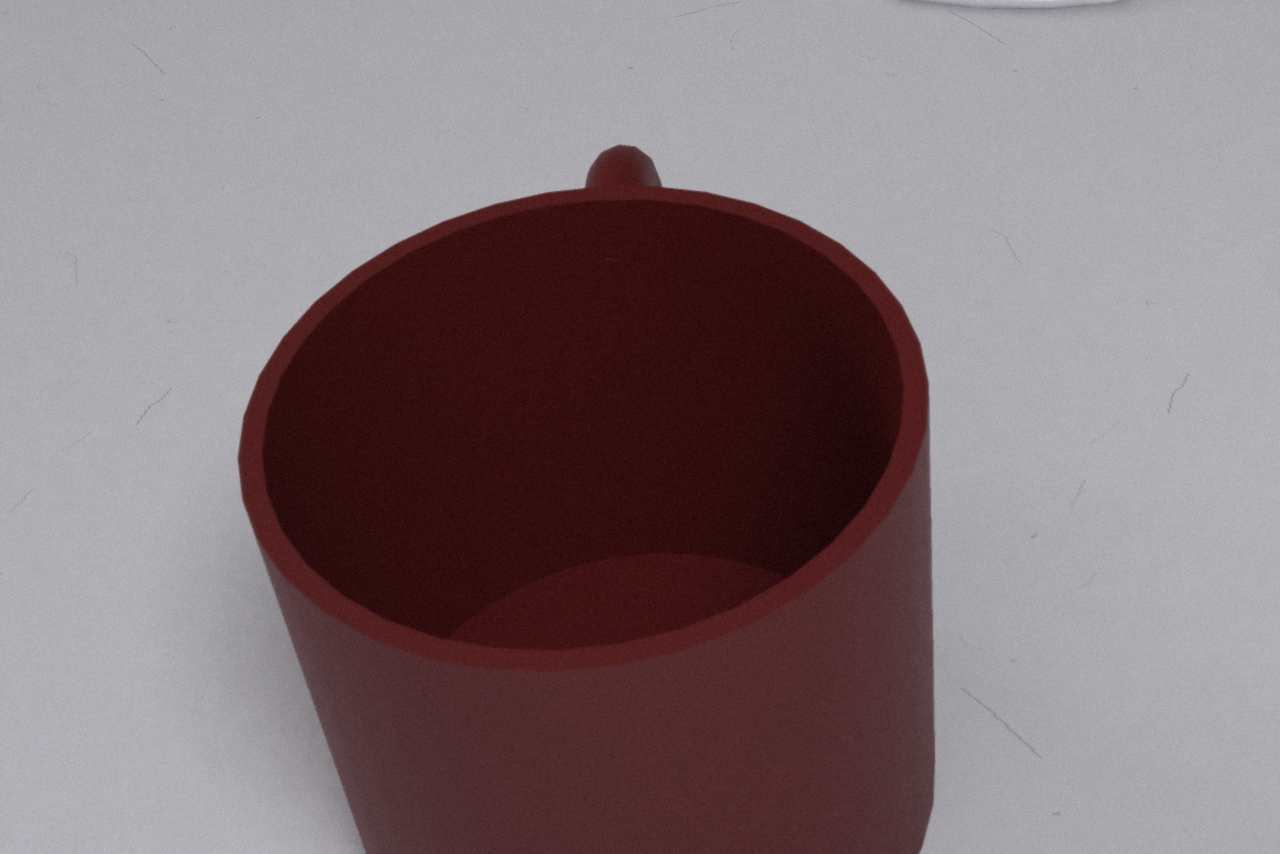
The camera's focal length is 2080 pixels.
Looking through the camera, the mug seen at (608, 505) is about 32.6 centimetres away.
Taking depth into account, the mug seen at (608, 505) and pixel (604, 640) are 2.1 centimetres apart.
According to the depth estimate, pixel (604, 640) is 32.2 centimetres from the camera.
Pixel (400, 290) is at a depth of 28.3 centimetres.
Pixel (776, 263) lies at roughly 28.0 centimetres from the camera.
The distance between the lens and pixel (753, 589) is 32.6 centimetres.
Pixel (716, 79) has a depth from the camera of 43.2 centimetres.
